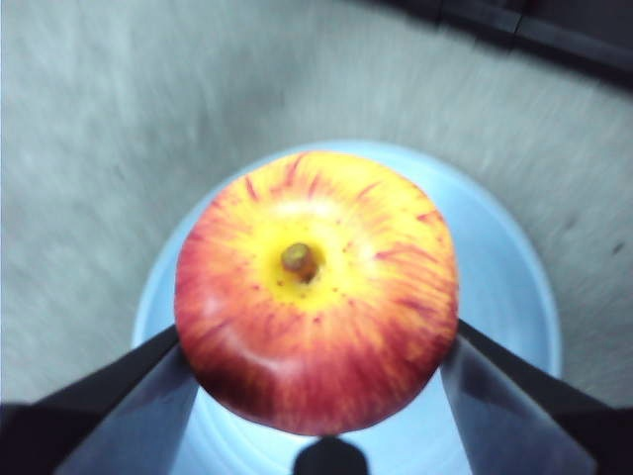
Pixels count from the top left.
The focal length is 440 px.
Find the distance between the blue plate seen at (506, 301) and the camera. 22.0cm.
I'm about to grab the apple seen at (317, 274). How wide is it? 6.1cm.
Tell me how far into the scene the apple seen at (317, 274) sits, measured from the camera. 9.6cm.
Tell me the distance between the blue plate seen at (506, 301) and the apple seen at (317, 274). 15.6cm.
